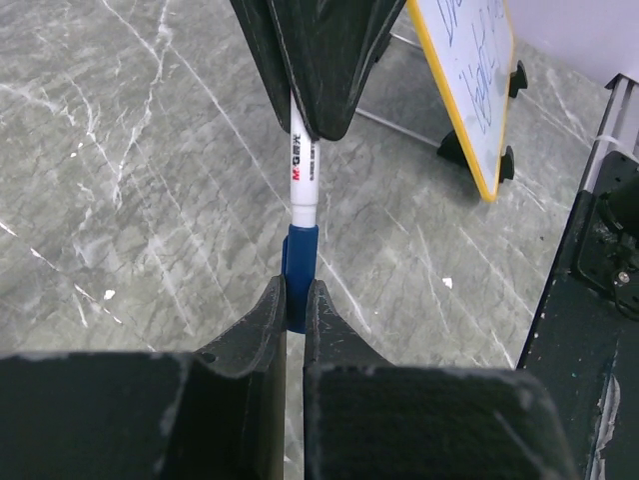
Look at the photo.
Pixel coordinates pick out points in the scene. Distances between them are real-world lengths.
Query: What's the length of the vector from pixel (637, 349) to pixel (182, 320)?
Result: Straight line: 13.9 inches.
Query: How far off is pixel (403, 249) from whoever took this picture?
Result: That's 12.4 inches.
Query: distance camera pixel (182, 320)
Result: That's 9.9 inches.
